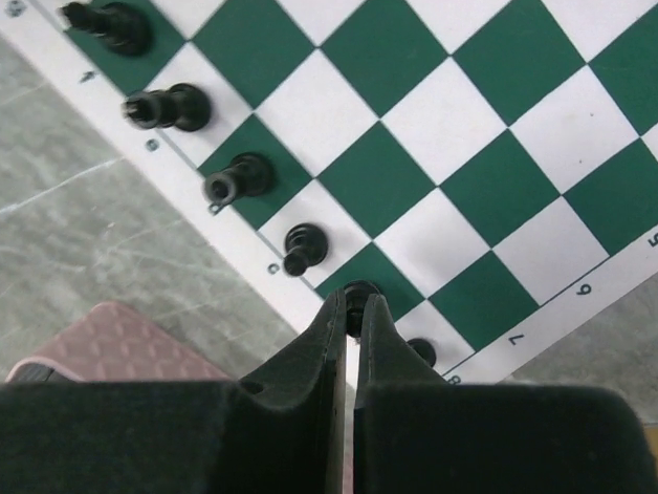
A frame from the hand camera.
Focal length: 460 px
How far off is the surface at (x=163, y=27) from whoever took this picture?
Approx. 18.9 centimeters.
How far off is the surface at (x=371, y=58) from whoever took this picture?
Approx. 17.9 centimeters.
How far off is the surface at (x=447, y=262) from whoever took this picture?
Approx. 20.0 centimeters.
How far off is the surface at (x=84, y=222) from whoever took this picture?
Approx. 22.3 centimeters.
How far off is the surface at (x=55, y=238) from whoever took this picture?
Approx. 22.8 centimeters.
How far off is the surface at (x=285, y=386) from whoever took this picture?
Approx. 7.4 centimeters.
